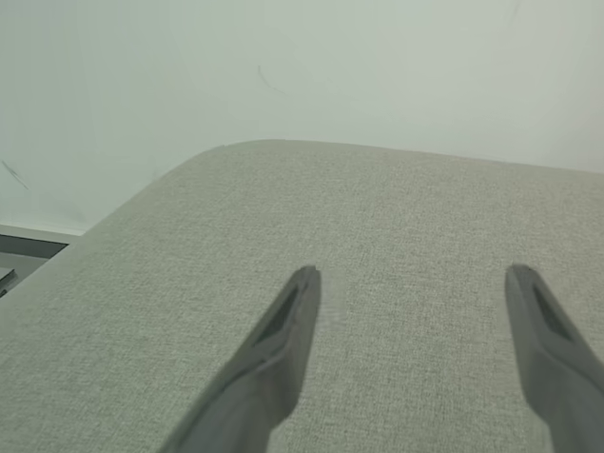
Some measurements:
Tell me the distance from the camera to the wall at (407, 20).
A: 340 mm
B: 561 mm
B: 561 mm
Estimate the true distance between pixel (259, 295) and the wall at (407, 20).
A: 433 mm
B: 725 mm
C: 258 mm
A: 433 mm
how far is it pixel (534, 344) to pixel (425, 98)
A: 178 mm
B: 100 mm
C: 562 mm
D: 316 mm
C: 562 mm
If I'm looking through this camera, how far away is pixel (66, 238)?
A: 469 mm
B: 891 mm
B: 891 mm
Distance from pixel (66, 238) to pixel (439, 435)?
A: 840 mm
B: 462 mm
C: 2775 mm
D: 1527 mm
A: 840 mm
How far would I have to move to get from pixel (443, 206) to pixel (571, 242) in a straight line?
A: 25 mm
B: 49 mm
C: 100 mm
C: 100 mm
